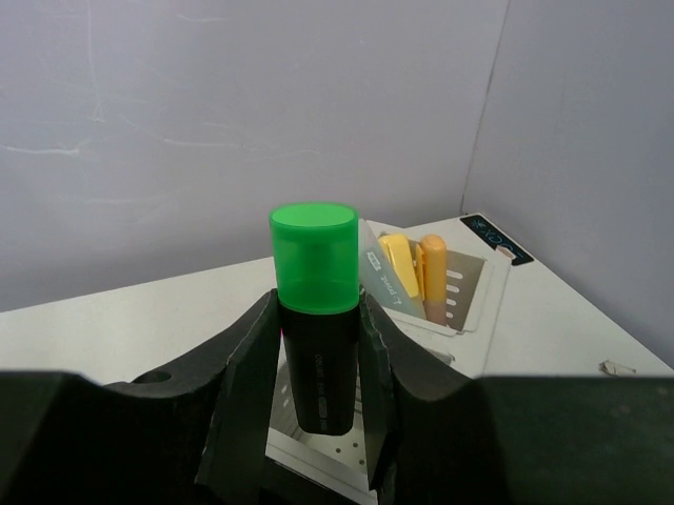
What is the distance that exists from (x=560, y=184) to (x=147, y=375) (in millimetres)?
473

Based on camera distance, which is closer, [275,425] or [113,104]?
[275,425]

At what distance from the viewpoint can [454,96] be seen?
486 millimetres

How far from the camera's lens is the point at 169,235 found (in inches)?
17.77

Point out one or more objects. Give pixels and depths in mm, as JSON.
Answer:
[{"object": "green-capped marker", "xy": [314, 306], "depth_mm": 125}]

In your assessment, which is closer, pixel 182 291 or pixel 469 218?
pixel 182 291

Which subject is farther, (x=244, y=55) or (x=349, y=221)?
(x=244, y=55)

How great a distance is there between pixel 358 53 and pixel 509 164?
23.0 centimetres

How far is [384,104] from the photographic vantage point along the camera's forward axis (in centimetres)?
45.9

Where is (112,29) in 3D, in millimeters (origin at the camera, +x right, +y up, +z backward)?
(-181, 184, -327)

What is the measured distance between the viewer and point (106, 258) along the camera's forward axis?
17.28 inches

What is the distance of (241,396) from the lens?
8.6 cm

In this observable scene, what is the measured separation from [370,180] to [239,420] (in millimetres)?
450

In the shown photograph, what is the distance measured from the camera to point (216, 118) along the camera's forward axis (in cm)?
39.9

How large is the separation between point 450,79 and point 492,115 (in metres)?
0.077

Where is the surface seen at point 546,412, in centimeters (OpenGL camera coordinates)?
(1.6, -1.2, -3.2)

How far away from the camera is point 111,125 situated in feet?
1.206

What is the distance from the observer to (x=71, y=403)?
0.037 m
